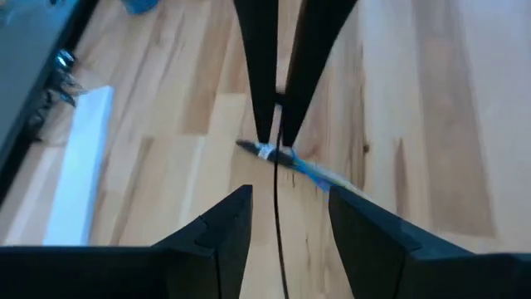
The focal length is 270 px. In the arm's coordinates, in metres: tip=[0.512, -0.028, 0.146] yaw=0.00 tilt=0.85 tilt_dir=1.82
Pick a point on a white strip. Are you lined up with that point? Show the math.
White strip: at (75, 199)
Going straight down, the gripper lands at: (325, 245)
Error right in the picture ≈ -0.275 m
Error up in the picture ≈ 0.057 m
Picture right, in the arm's axes = (cos(yaw), sin(yaw)) = (cos(0.00), sin(0.00)) = (1.000, 0.000)
Picture up, in the arm's axes = (-sin(yaw), cos(yaw)) = (0.000, 1.000)
Move = error right × picture right + error up × picture up = -0.275 × (1.000, 0.000) + 0.057 × (0.000, 1.000) = (-0.275, 0.057) m
New position = tip + move = (0.512, -0.028) + (-0.275, 0.057) = (0.237, 0.029) m
Distance to move = √((-0.275)² + 0.057²) = 0.281 m
Lined up (within 0.02 m)? 0.281 ≥ 0.02, so no
